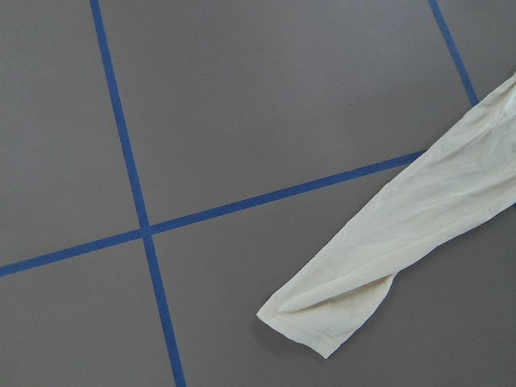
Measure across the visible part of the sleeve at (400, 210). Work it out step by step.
Physical size ≈ 8.0 cm
Edges: (381, 189), (433, 248)
Apparent size = √((433 - 381)² + (248 - 189)²) = 79 px
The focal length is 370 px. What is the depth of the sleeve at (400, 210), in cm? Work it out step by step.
Depth = focal length · physical size / apparent size = 370 · 8.0 / 79 = 37.5 cm
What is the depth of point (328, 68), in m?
0.440
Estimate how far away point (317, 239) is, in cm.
40.0
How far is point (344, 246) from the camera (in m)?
0.393
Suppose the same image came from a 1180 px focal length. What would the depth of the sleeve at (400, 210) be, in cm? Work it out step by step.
Depth = focal length · physical size / apparent size = 1180 · 8.0 / 79 = 119.5 cm
